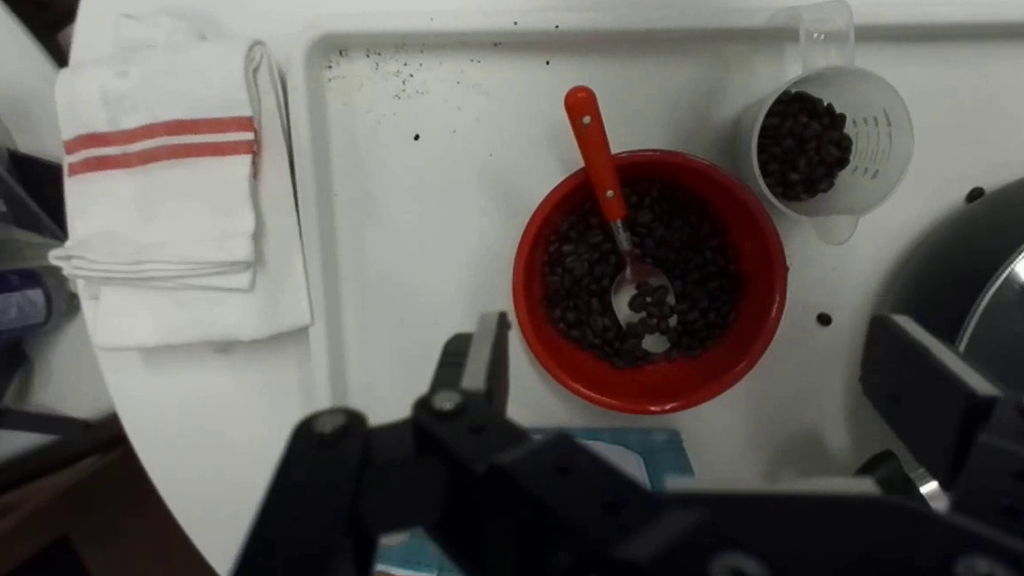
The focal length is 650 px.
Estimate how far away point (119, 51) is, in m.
0.409
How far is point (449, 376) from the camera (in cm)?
12.8
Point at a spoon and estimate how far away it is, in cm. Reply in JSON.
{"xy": [598, 151], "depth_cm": 33.4}
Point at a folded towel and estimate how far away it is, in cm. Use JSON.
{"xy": [170, 199], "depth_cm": 40.2}
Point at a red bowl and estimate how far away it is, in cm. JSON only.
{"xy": [649, 396], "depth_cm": 40.4}
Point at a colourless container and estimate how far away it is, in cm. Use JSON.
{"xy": [884, 134], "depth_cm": 35.3}
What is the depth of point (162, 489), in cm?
48.8
